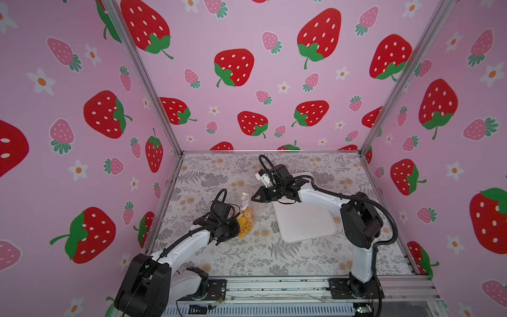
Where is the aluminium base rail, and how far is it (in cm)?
(404, 296), 74.4 cm
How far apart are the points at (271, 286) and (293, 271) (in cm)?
10.8
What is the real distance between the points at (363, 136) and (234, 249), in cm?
99.6
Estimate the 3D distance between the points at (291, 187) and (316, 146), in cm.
65.4
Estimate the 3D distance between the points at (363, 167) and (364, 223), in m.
0.739
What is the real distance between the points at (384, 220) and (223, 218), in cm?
79.0
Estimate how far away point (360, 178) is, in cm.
111.1
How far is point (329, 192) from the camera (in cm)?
59.8
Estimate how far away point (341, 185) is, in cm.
108.1
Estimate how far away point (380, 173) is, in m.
1.100
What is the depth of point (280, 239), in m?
0.885
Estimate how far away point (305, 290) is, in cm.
76.9
